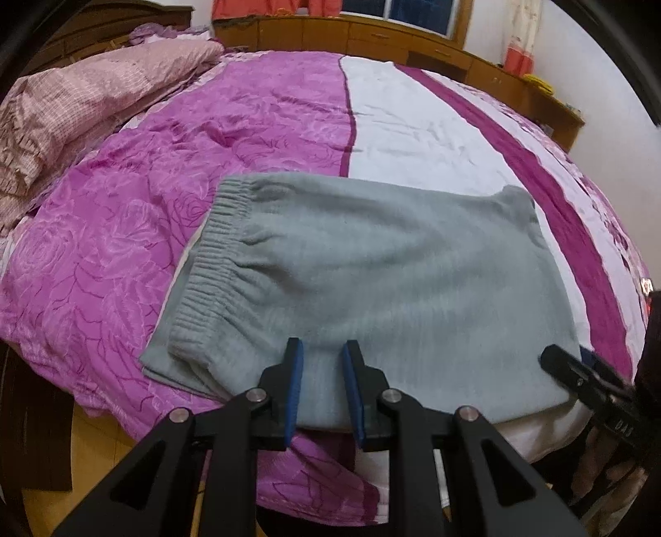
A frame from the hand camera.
Between point (523, 232) and point (146, 451), the nearer to the camera turns out to be point (146, 451).
From the camera's viewpoint, the closer of point (421, 148) and point (310, 206) is point (310, 206).
Between point (500, 289) and point (523, 232), the distance is one hundred one millimetres.
As the crow flies, point (146, 451) to point (315, 231) is one hundred thirty-seven millimetres.
The estimated depth of point (315, 231) from the camera is one hundred forty-nine millimetres.
The distance between the lens and point (500, 289) is one hundred fifty-one millimetres.
